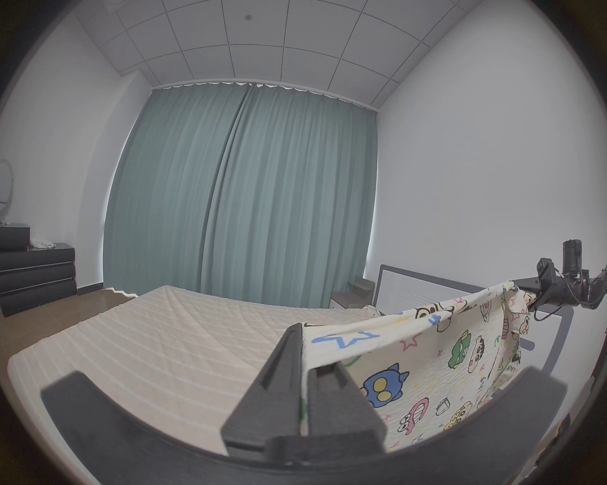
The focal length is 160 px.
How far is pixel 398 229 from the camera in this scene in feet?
4.37

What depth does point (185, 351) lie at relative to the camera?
0.54 m

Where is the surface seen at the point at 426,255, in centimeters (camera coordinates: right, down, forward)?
(87.4, 9.2, 98.9)

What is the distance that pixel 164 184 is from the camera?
1406 mm

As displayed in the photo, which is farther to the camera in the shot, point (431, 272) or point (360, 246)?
point (360, 246)

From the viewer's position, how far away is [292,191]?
1612 mm

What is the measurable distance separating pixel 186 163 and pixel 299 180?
4.140 feet

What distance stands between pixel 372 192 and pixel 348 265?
89.8cm

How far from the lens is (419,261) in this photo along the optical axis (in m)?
1.04

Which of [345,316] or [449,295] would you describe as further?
[345,316]

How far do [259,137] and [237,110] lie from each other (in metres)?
0.52

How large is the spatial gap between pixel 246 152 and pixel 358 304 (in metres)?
1.92

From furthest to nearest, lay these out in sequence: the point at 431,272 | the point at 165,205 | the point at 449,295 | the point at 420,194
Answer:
the point at 165,205 > the point at 420,194 > the point at 431,272 > the point at 449,295

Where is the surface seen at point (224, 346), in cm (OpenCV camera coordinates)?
(-38.0, 50.4, 66.2)

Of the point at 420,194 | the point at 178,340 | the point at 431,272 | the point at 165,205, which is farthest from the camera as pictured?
the point at 165,205

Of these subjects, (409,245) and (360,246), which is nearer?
(409,245)

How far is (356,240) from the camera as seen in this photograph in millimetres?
1772

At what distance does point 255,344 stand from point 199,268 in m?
1.11

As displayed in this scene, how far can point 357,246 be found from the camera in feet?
5.86

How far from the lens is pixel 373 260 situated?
5.508 ft

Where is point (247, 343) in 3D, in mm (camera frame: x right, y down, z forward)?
(-285, 517, 731)

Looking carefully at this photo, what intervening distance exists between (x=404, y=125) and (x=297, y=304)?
215.5 cm

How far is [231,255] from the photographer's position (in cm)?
151.2
